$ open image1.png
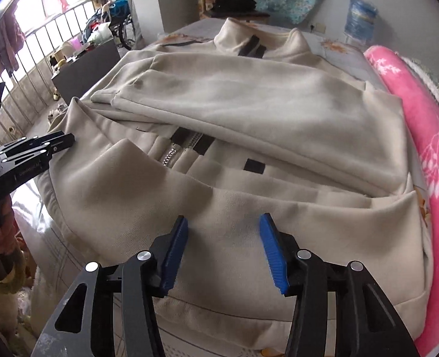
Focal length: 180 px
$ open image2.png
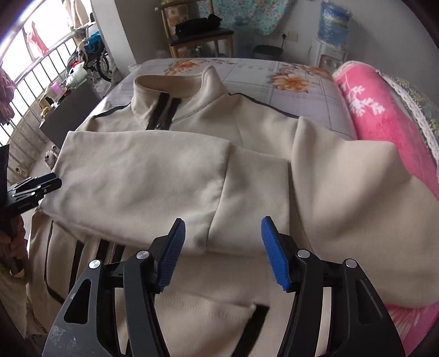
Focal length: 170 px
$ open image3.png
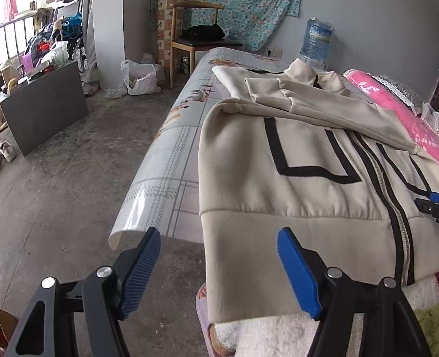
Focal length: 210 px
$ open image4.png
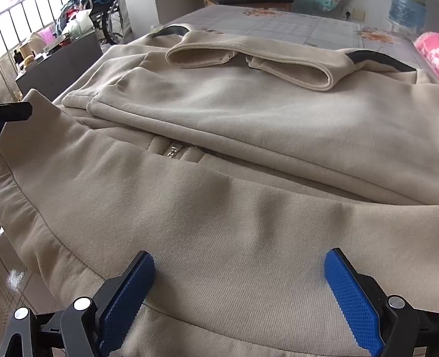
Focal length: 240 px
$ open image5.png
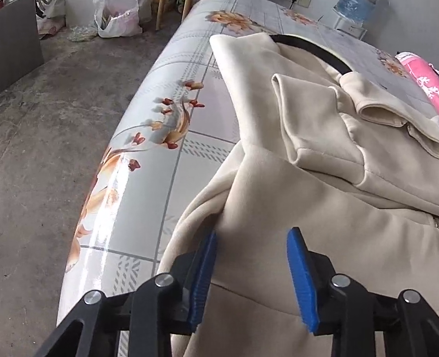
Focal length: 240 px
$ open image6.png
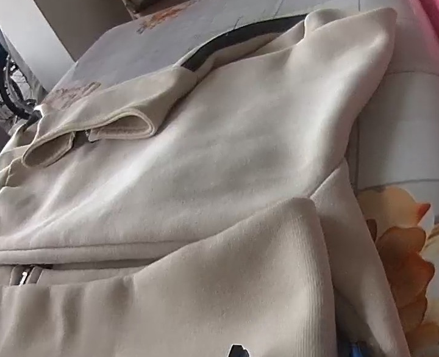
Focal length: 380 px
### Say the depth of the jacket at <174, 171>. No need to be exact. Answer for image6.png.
Maybe 210 millimeters.

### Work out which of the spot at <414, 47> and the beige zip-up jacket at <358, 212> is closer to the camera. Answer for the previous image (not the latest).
That would be the beige zip-up jacket at <358, 212>.

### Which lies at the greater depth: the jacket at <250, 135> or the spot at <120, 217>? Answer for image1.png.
It would be the jacket at <250, 135>.

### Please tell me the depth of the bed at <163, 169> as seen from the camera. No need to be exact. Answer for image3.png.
It's roughly 215 millimeters from the lens.

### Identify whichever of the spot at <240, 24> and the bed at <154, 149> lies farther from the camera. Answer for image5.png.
The spot at <240, 24>.

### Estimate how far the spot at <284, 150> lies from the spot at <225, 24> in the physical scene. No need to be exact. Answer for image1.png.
approx 278 millimeters

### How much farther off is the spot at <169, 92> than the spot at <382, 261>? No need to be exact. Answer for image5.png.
I'd say 64 millimeters.

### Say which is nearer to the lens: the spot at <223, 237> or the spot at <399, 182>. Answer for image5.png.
It's the spot at <223, 237>.

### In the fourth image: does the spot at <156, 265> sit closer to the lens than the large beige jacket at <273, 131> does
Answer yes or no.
Yes

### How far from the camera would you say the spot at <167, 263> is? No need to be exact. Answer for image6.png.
Close to 170 millimeters.

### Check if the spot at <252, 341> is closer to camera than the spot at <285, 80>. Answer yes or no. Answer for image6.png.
Yes

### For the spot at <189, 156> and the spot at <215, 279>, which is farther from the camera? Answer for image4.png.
My answer is the spot at <189, 156>.

